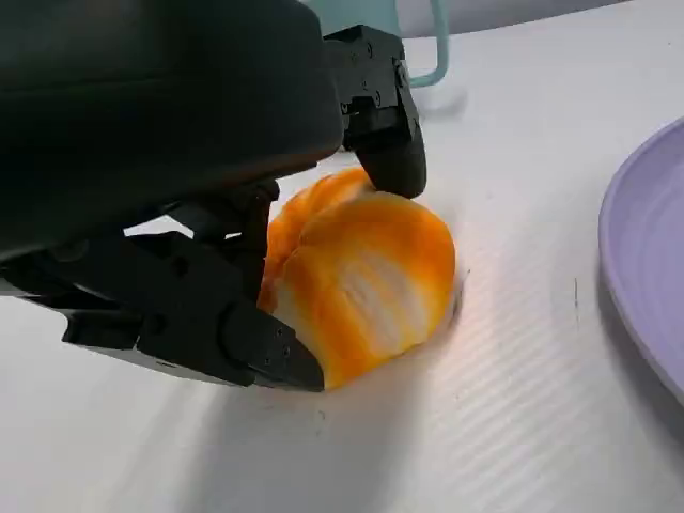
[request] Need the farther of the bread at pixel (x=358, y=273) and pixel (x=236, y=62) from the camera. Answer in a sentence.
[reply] Depth comparison of the bread at pixel (x=358, y=273) and pixel (x=236, y=62): the farther is the bread at pixel (x=358, y=273).
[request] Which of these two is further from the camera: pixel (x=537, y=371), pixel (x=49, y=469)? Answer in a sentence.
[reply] Of pixel (x=537, y=371) and pixel (x=49, y=469), the camera is farther from pixel (x=49, y=469).
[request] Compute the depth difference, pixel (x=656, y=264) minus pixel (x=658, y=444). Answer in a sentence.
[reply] The front-to-back separation from pixel (x=658, y=444) back to pixel (x=656, y=264) is 36 millimetres.
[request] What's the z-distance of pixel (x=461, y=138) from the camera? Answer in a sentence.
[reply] Relative to the camera, pixel (x=461, y=138) sits at a depth of 267 millimetres.
